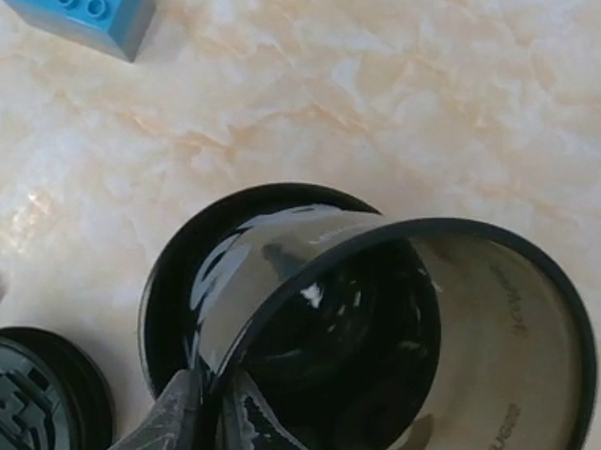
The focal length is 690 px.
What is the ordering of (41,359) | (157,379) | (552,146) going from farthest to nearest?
(552,146) → (41,359) → (157,379)

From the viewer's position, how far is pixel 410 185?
0.33 metres

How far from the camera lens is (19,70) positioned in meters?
0.36

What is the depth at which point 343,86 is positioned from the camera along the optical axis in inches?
13.48

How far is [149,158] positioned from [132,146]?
0.038 ft

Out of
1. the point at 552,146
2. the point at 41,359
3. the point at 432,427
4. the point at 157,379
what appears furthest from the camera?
the point at 552,146

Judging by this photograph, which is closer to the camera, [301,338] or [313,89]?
[301,338]

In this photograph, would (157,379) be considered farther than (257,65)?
No

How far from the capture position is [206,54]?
0.35 m

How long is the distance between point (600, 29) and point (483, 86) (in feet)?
0.19

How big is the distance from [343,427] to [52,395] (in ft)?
0.47

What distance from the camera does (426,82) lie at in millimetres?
340

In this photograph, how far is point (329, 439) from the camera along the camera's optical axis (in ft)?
0.64

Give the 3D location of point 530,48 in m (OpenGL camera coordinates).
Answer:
(0.106, 0.082, -0.339)

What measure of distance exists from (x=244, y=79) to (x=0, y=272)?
0.16m

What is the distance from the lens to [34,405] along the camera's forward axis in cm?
28.0

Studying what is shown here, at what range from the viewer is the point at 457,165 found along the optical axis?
333mm

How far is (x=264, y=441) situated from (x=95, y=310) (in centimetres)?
25.5

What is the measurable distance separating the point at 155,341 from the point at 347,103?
17.6 cm

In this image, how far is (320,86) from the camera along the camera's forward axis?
0.34 metres

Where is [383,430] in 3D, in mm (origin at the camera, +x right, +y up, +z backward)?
(23, -58, -192)

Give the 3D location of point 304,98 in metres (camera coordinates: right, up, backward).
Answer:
(0.001, 0.061, -0.343)
